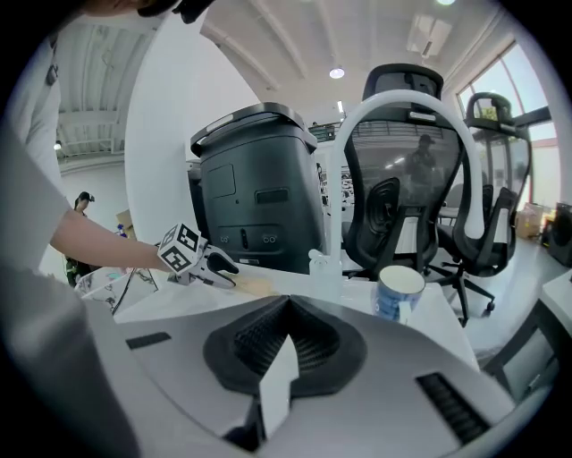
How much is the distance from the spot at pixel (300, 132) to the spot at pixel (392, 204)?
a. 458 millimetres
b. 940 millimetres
a.
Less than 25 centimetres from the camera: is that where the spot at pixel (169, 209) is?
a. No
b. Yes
a.
